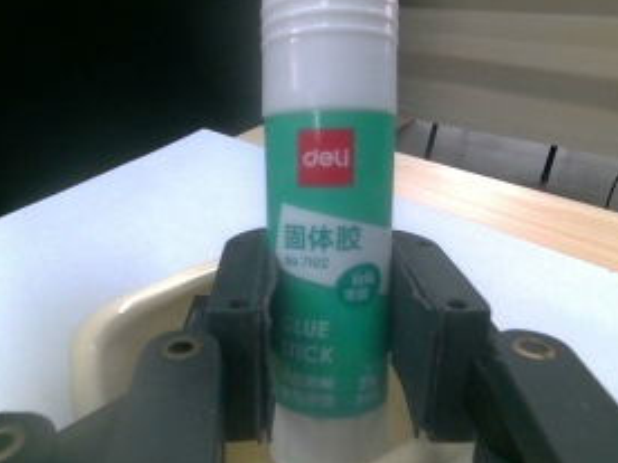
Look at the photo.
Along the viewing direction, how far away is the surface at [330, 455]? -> 0.09m or so.
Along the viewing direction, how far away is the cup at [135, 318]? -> 0.13m or so.
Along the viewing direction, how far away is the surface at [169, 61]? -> 0.73m or so.
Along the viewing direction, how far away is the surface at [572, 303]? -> 0.26m or so.
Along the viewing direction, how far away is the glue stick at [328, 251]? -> 0.09m or so.
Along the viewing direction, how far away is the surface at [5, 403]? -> 0.23m or so.
